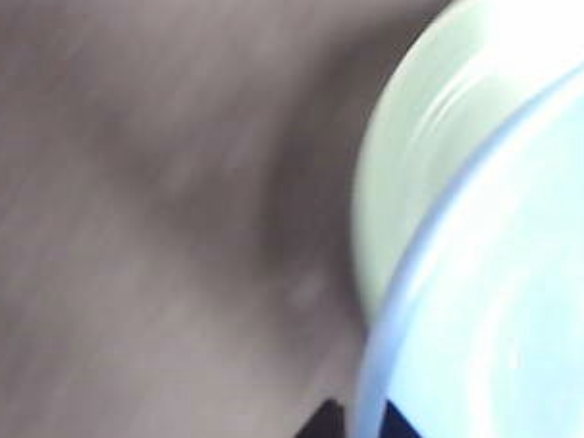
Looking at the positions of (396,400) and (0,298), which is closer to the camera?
(396,400)

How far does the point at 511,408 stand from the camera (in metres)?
0.156

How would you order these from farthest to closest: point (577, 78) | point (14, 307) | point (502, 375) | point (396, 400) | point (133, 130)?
point (133, 130)
point (14, 307)
point (502, 375)
point (396, 400)
point (577, 78)

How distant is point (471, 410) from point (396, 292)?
0.054m

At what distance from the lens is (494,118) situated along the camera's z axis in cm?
31.7

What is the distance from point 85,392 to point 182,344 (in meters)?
0.032

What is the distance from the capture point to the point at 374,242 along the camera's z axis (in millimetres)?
277

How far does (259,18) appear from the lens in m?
0.314

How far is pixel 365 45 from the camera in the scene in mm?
319

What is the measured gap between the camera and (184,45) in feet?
1.009

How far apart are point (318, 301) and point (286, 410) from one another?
37 mm

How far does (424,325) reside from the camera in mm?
140

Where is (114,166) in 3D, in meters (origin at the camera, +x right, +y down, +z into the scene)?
(-0.058, -0.017, 0.293)

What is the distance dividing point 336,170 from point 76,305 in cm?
9.7

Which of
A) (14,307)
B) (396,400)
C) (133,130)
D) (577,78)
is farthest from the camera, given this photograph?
(133,130)

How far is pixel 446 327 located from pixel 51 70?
0.198 metres

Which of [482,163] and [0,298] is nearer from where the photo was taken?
[482,163]

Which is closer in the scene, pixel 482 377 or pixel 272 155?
pixel 482 377

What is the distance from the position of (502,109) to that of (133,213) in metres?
0.138

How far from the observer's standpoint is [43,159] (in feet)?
0.953

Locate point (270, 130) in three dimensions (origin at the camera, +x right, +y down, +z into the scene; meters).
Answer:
(-0.007, -0.031, 0.306)

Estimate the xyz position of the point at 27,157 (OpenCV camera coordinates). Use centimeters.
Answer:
(-8.5, -2.0, 29.0)

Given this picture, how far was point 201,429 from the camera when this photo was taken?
0.910 feet
